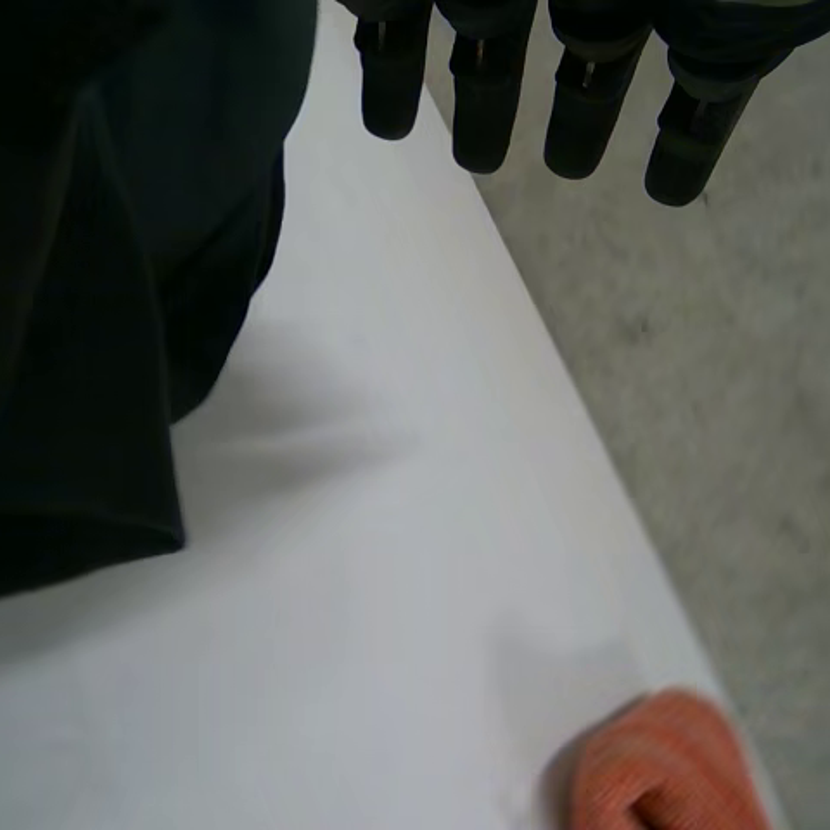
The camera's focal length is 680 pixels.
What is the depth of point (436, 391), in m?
0.406
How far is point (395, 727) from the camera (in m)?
0.250
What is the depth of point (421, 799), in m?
0.244
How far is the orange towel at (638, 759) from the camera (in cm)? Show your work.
Actual size ≈ 7.1 cm
Endpoints: (580, 759), (744, 759)
Apparent size = 744 - 580 = 164 px
Depth = focal length * actual size / apparent size = 680 * 7.1 / 164 = 29.4 cm
